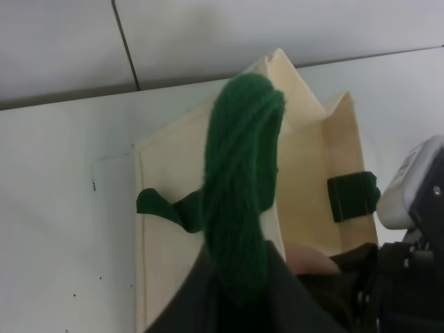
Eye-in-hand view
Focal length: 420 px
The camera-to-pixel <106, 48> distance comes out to 53.6 centimetres.
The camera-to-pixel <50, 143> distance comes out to 53.3 centimetres.
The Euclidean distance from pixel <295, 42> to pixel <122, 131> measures 25.9 centimetres.
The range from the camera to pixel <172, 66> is 58.9 centimetres.
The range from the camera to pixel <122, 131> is 54.0 centimetres.
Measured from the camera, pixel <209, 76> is 62.0 centimetres away.
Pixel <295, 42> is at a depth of 57.0 centimetres.
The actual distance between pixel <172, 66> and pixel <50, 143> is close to 19.1 centimetres.
